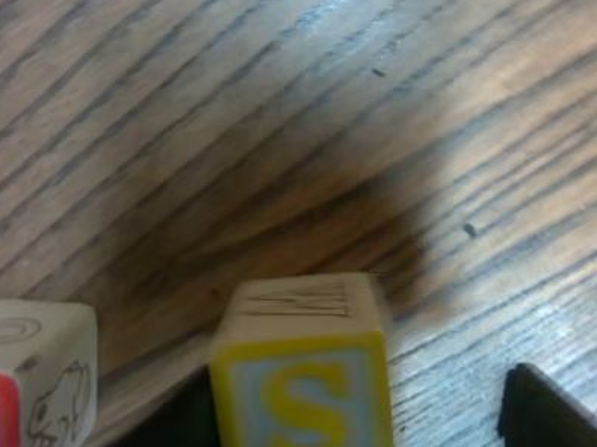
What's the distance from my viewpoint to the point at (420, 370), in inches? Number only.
4.5
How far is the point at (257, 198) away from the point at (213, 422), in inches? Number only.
1.8
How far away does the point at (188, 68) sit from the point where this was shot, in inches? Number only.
4.0
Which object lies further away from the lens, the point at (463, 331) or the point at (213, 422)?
point at (463, 331)
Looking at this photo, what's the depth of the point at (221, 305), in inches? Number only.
4.4
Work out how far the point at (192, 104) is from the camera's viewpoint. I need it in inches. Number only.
4.1
